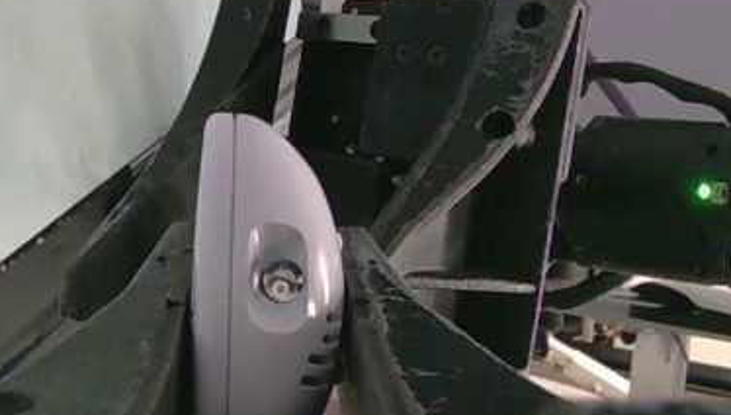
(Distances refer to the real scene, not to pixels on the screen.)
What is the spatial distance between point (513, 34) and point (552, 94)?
1.9 centimetres

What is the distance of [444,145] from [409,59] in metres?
0.049

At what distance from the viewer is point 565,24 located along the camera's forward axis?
0.213m

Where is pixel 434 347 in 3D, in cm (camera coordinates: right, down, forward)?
(0.7, 1.5, 9.1)

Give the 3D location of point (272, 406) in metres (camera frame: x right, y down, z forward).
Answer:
(-0.012, 0.024, 0.106)

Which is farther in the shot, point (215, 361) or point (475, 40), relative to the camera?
point (475, 40)

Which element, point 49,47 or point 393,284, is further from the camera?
point 49,47

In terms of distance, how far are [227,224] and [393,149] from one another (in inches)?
5.83

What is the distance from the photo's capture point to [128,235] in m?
0.211

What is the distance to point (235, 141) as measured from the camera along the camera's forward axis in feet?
0.342

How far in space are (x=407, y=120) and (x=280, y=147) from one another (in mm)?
140

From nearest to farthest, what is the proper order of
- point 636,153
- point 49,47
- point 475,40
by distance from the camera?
point 475,40 < point 636,153 < point 49,47

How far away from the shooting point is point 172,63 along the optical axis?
24.09 inches

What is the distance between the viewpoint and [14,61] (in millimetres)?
453

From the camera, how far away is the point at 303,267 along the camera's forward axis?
0.105m

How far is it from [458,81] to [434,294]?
6.2cm

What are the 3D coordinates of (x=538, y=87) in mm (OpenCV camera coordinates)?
(42, -30, 209)

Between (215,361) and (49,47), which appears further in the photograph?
(49,47)

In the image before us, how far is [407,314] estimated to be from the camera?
0.101m

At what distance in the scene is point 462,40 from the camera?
0.238 metres

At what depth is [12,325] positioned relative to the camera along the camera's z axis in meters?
0.483

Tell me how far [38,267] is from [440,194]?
0.374 m

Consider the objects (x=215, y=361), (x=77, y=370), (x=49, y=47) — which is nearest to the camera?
(x=77, y=370)
